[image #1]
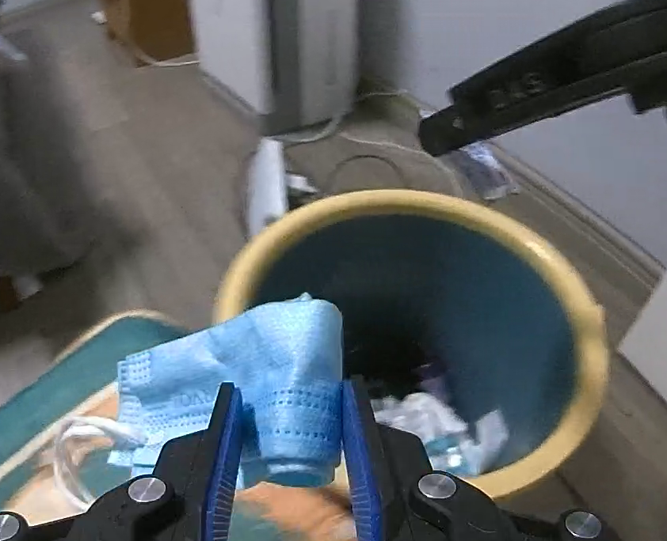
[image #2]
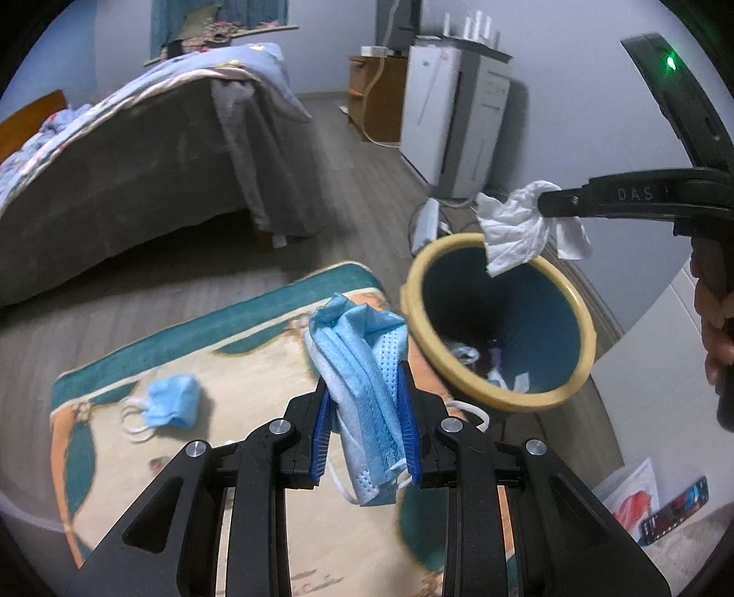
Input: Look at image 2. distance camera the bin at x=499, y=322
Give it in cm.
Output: 46.1 cm.
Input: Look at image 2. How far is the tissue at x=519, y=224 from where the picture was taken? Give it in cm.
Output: 17.1 cm.
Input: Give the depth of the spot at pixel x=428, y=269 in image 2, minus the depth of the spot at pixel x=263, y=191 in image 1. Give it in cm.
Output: -40.9 cm.
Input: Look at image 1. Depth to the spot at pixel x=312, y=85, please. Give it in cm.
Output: 96.1 cm.
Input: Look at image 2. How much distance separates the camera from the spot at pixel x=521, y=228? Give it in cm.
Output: 16.9 cm.
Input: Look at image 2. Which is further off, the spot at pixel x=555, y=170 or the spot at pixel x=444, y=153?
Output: The spot at pixel x=444, y=153.
